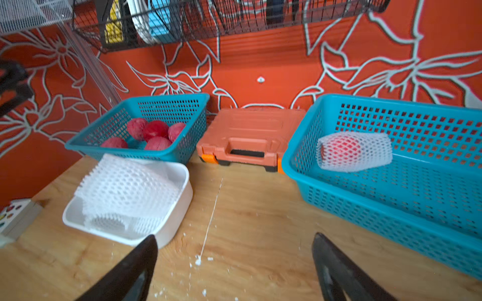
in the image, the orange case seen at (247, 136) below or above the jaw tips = above
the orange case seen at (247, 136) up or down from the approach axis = down
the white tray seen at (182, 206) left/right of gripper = left
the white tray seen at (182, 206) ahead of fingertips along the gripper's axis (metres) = 0.19
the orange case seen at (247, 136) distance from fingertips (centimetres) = 34
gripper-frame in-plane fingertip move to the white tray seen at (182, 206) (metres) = left 0.11, down 0.16
